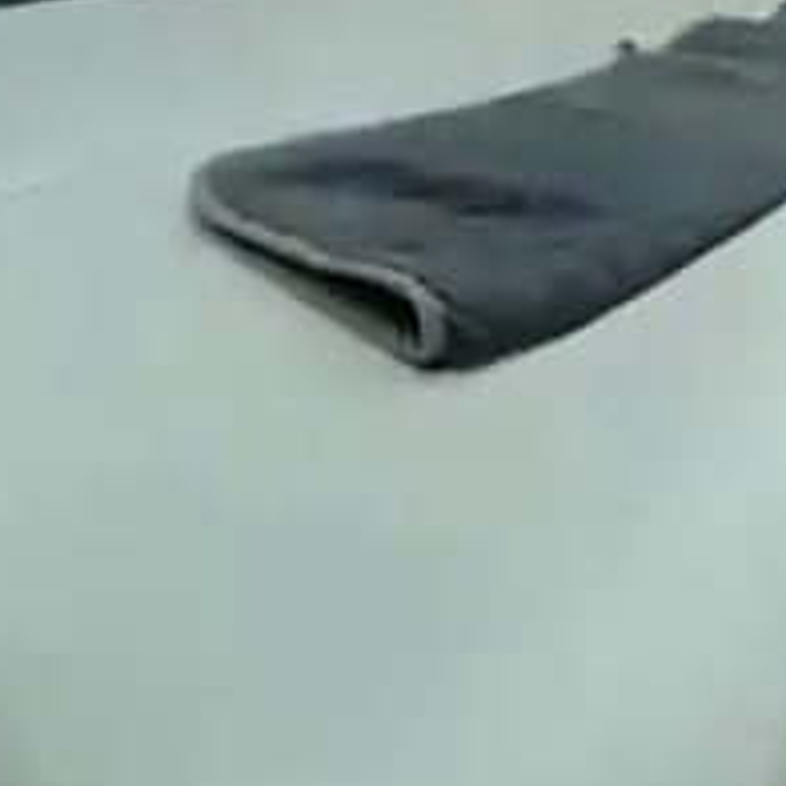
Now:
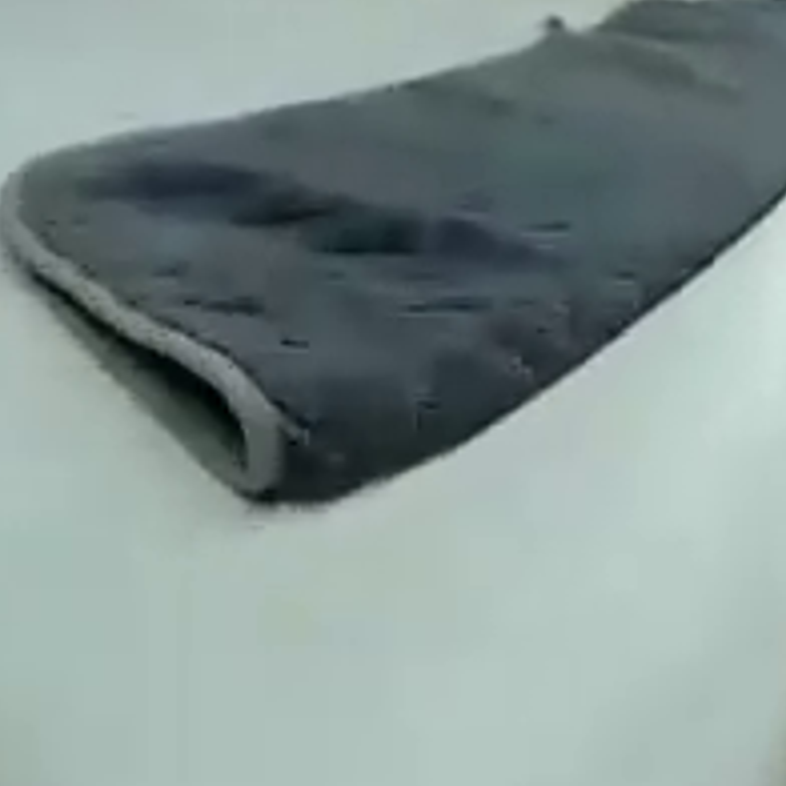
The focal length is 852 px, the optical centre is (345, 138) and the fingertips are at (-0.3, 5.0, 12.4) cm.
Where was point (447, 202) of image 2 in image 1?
[548, 180]
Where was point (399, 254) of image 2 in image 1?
[515, 214]
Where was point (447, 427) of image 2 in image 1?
[555, 320]
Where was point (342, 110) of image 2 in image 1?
[460, 117]
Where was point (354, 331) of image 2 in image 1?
[488, 260]
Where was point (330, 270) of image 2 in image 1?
[466, 224]
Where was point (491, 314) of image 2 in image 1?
[586, 249]
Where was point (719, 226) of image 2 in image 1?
[762, 195]
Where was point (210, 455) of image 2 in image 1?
[388, 341]
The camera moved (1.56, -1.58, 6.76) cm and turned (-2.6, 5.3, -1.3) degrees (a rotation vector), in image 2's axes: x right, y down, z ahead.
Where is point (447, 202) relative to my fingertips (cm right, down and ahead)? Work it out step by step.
Match in image 1: (548, 180)
Lens distortion: small
Without the rotation = (548, 180) rotated by (2.6, -5.3, 1.3) degrees = (466, 145)
Disparity in y = 145 - 202 = -57 px
Pixels from centre = 145 - 138 = 7 px
Depth = (focal length · move down - pixels from centre · move ahead) / disparity = (852 · (-1.58) - 7 · 6.76) / (-57) = (-1346.16 - 47.32) / (-57) = -1393.48 / (-57) = 24.4 cm
Right of the camera = (x - centre x) · depth / focal length = (447 - 345) · 24.4 / 852 = 2.9 cm
Down from the camera = (y - centre y) · depth / focal length = (202 - 138) · 24.4 / 852 = 1.8 cm
Offset = (right, down, depth) - fingertips = (2.9, 1.8, 24.4) - (-0.3, 5.0, 12.4) = (3.2, -3.2, 12.0) cm
Would closing now pinch that exact spot? no
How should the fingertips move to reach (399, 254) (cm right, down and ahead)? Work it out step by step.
Match in image 1: (515, 214)
Lens distortion: small
Without the rotation = (515, 214) rotated by (2.6, -5.3, 1.3) degrees = (433, 177)
Disparity in y = 177 - 254 = -77 px
Pixels from centre = 177 - 138 = 39 px
Depth = (focal length · move down - pixels from centre · move ahead) / disparity = (852 · (-1.58) - 39 · 6.76) / (-77) = (-1346.16 - 263.64) / (-77) = -1609.8 / (-77) = 20.9 cm
Right of the camera = (x - centre x) · depth / focal length = (399 - 345) · 20.9 / 852 = 1.3 cm
Down from the camera = (y - centre y) · depth / focal length = (254 - 138) · 20.9 / 852 = 2.8 cm
Offset = (right, down, depth) - fingertips = (1.3, 2.8, 20.9) - (-0.3, 5.0, 12.4) = (1.6, -2.2, 8.5) cm
Would closing now pinch that exact spot? no
